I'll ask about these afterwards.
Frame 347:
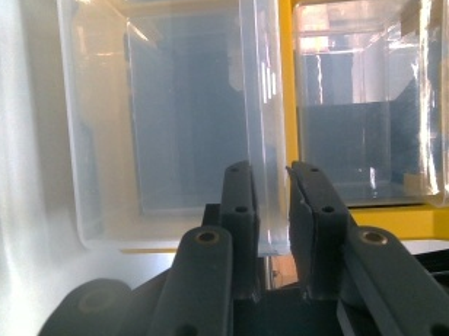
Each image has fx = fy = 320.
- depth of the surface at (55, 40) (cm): 16
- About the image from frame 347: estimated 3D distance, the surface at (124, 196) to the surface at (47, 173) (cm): 4
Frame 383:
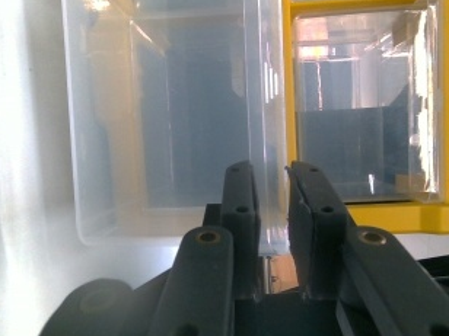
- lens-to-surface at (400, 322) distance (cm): 5
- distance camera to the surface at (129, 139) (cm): 17
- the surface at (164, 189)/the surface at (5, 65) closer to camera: surface at (5, 65)
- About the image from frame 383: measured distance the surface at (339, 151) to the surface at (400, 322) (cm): 15
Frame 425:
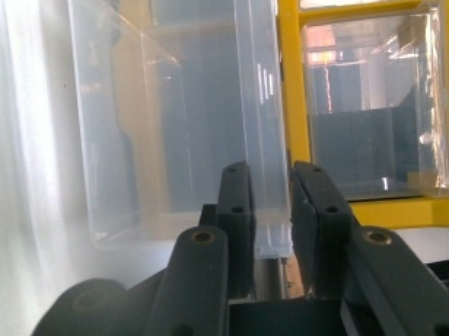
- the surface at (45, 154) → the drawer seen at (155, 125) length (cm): 5
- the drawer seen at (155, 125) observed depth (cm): 17
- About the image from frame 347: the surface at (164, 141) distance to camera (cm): 18
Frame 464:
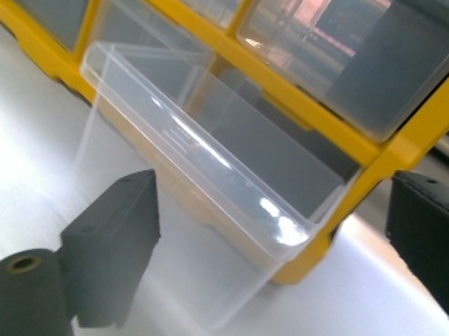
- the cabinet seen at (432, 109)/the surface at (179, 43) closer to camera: cabinet seen at (432, 109)
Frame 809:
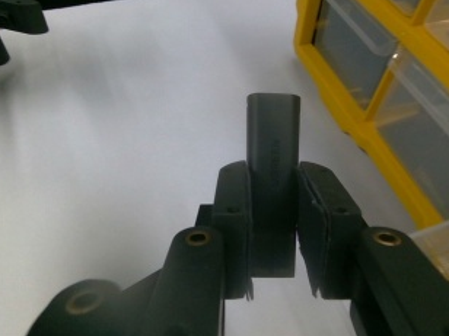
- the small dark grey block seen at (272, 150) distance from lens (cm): 9
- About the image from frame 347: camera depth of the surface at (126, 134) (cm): 17
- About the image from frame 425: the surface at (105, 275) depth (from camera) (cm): 17
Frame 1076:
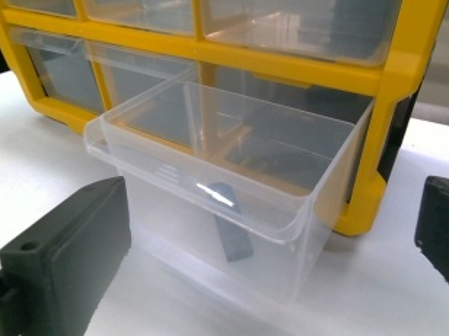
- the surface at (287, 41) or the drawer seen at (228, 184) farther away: surface at (287, 41)
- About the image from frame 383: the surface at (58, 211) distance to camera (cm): 15
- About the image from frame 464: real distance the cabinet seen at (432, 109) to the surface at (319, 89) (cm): 6
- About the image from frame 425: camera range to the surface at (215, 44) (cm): 16
